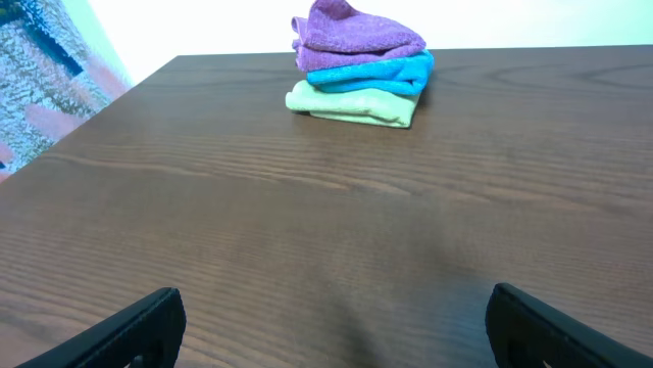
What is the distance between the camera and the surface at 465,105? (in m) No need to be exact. It's about 0.41 meters away.
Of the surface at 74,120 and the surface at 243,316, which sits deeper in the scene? I'd go with the surface at 74,120.
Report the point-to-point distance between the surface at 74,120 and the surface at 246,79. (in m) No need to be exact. approx 0.44 meters
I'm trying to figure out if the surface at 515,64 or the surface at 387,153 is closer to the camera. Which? The surface at 387,153, it seems.
